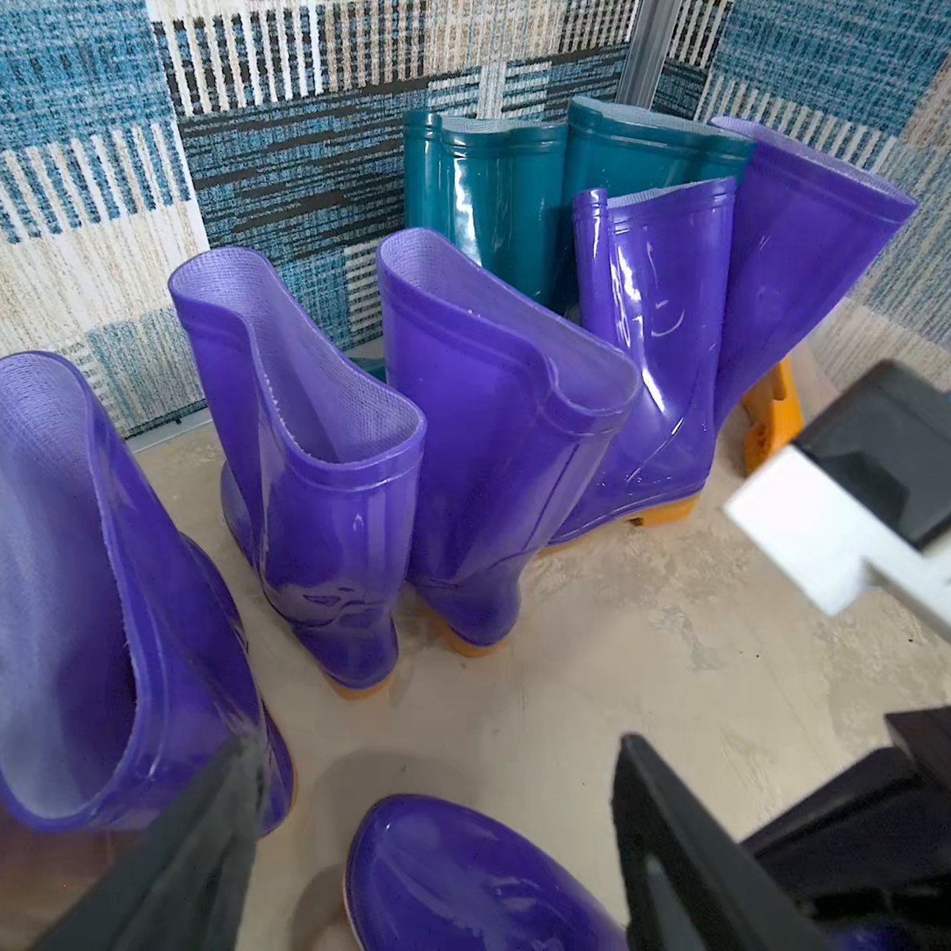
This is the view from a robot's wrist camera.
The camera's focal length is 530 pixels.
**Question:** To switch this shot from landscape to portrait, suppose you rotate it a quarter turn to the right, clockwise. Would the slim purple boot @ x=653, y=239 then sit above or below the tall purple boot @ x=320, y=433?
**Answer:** Below

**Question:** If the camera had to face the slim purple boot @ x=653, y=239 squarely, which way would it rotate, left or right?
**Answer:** Right

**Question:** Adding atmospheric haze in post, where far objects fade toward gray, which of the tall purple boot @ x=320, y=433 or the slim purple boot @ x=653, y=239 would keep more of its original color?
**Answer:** The tall purple boot

